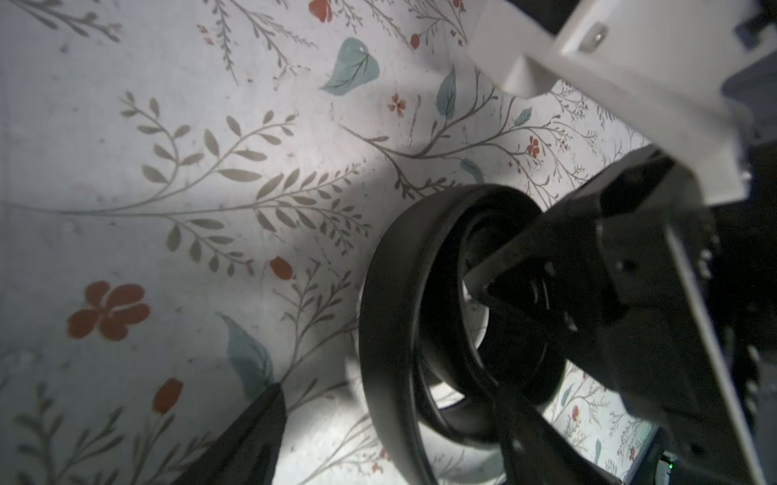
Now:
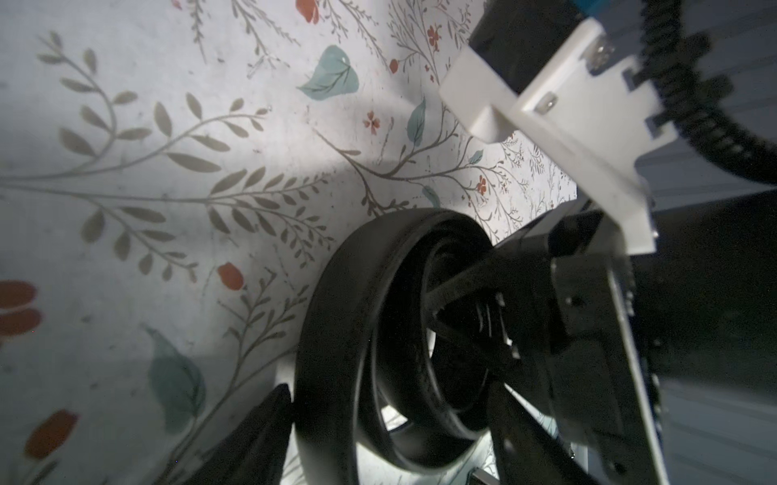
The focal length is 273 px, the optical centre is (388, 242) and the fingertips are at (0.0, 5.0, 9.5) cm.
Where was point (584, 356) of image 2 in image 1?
[642, 327]
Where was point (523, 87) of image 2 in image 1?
[561, 24]
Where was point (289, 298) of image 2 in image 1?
[334, 284]
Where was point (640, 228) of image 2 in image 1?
[722, 171]
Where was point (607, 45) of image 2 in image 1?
out of view
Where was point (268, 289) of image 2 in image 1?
[314, 277]
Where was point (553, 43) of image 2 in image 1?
out of view
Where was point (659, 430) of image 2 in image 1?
[751, 410]
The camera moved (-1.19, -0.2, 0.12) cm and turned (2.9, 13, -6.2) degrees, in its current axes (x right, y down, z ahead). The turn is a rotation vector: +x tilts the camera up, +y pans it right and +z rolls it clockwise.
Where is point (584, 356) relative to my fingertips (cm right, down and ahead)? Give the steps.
Match in image 1: (642, 327)
Lens distortion: small
Without the rotation = (642, 327) rotated by (-2.9, -13, 6.2) degrees = (539, 348)
Shift in x = 539 - 584 = -45 px
Pixels from centre = 539 - 388 = 151 px
Depth = (focal length × move right - pixels from centre × move ahead) / shift = (273 × (-1.19) - 151 × 0.12) / (-45) = (-324.87 - 18.12) / (-45) = -342.99 / (-45) = 7.6 cm
Right of the camera ≈ 5.5 cm
Down from the camera ≈ 3.0 cm
From the fingertips = (right, down, depth) - fingertips = (5.5, 3.0, 7.6) - (0.0, 5.0, 9.5) = (5.5, -2.0, -1.9) cm
If I closed now, would that point be between the fingertips? no
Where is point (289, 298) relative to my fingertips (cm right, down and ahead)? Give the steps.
Match in image 1: (334, 284)
Lens distortion: small
Without the rotation = (334, 284) rotated by (-2.9, -13, 6.2) degrees = (259, 292)
Shift in x = 259 - 289 = -30 px
Pixels from centre = 259 - 388 = -129 px
Depth = (focal length × move right - pixels from centre × move ahead) / shift = (273 × (-1.19) - (-129) × 0.12) / (-30) = (-324.87 - (-15.48)) / (-30) = -309.39 / (-30) = 10.3 cm
Right of the camera = (x - centre x) × depth / focal length = (289 - 388) × 10.3 / 273 = -3.7 cm
Down from the camera = (y - centre y) × depth / focal length = (298 - 242) × 10.3 / 273 = 2.1 cm
From the fingertips = (right, down, depth) - fingertips = (-3.7, 2.1, 10.3) - (0.0, 5.0, 9.5) = (-3.7, -2.9, 0.8) cm
If I closed now, would that point be between the fingertips? no
